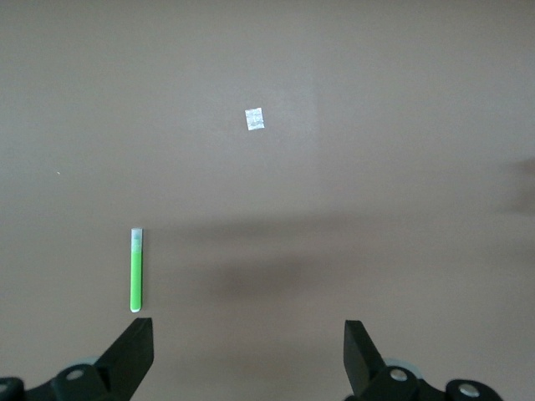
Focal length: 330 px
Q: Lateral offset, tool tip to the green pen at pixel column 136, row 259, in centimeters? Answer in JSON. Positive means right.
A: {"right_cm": -19.6}
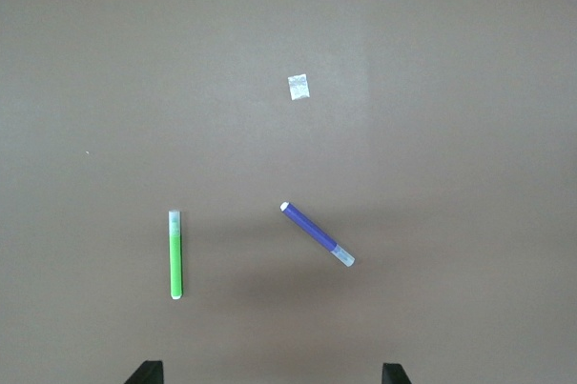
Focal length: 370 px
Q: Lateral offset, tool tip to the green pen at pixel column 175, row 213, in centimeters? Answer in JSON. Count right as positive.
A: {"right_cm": -16.4}
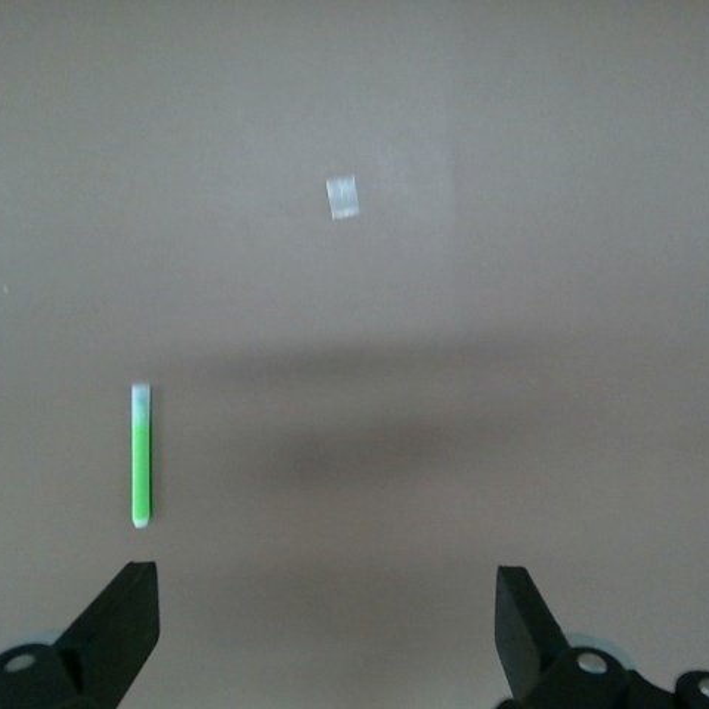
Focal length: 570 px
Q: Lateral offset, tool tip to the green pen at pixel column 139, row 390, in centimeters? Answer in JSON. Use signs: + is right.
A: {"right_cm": -19.1}
